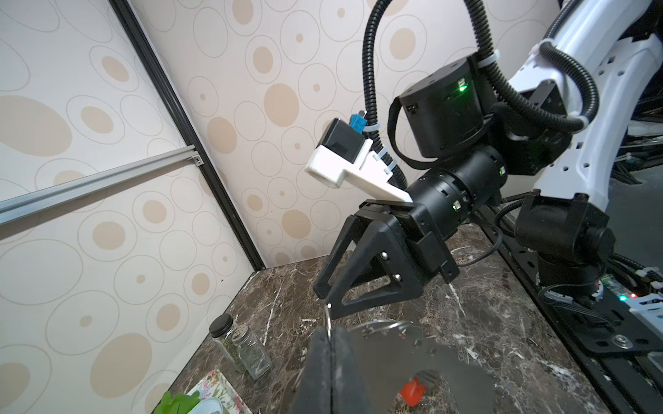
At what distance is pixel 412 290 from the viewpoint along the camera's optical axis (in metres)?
0.18

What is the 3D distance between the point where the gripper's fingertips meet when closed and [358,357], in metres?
0.32

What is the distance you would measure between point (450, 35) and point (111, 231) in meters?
0.85

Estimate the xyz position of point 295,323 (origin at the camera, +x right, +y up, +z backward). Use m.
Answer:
(-0.075, -0.243, -0.519)

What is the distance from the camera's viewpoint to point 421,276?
18.6 centimetres

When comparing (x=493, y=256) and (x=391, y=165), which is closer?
(x=391, y=165)

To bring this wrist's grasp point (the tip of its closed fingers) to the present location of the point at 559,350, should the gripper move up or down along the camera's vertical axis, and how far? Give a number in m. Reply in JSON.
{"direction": "down", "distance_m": 0.120}

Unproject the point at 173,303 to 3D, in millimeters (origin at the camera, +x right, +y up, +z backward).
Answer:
(-395, -230, -590)

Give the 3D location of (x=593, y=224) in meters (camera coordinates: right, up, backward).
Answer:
(0.316, -0.019, -0.276)

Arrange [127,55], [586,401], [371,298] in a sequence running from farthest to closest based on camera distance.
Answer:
1. [127,55]
2. [586,401]
3. [371,298]

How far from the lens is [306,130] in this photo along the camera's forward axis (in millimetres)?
662

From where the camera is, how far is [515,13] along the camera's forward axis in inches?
18.96

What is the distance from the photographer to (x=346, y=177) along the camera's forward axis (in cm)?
19.3

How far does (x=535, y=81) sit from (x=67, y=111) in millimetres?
797

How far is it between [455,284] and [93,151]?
2.637 feet

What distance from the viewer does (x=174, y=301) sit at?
0.59 metres

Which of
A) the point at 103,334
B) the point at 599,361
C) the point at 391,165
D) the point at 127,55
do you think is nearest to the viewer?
the point at 391,165

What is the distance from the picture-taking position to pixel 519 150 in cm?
20.6

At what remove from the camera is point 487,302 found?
1.274 ft

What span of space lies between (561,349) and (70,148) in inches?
35.15

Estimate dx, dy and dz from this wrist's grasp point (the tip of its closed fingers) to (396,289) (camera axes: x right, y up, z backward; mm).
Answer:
(56, -11, -91)

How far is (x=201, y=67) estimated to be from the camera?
66.1 cm

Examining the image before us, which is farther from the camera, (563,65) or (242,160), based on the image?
(242,160)

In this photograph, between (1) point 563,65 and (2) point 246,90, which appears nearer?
(1) point 563,65

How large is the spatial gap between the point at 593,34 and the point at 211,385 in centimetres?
73.7

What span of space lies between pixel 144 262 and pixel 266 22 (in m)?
0.63

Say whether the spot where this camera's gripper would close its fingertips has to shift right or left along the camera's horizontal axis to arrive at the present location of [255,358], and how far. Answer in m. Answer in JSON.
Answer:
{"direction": "left", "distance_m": 0.135}
